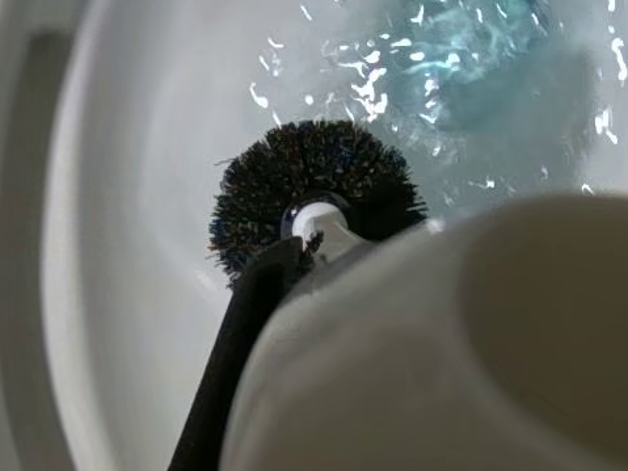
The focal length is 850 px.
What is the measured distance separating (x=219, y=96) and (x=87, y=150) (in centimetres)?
7.3

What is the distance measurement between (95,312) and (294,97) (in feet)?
0.446

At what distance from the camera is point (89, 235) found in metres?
0.349

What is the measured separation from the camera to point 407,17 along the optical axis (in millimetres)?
413

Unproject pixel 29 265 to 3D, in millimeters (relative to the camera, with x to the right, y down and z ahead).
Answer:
(-112, 12, 324)

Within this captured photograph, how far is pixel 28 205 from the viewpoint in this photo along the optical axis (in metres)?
0.314

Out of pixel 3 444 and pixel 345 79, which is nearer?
pixel 3 444

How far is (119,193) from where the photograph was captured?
360 millimetres

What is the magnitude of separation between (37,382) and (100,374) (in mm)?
32

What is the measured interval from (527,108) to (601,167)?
0.050 metres

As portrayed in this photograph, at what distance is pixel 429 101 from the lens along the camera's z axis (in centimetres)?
42.5

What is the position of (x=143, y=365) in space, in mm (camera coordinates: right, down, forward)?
(-78, 59, 374)

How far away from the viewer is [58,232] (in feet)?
1.093

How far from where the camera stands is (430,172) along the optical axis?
41.7cm

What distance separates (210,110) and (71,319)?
4.42 inches

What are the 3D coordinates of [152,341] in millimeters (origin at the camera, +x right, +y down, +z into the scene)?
(-74, 49, 379)

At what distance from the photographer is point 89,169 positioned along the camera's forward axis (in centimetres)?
34.1

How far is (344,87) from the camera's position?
40.9cm

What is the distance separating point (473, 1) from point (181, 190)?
16.9cm

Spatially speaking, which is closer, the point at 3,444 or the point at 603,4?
the point at 3,444
